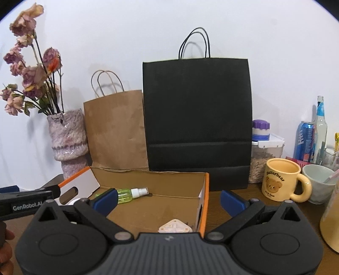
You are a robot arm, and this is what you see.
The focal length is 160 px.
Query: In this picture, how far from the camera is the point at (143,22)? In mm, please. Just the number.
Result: 366
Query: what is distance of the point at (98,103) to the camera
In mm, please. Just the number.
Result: 420
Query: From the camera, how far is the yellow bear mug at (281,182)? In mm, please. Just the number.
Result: 282
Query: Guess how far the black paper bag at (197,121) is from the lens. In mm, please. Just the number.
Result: 347
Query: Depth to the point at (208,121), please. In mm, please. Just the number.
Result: 344
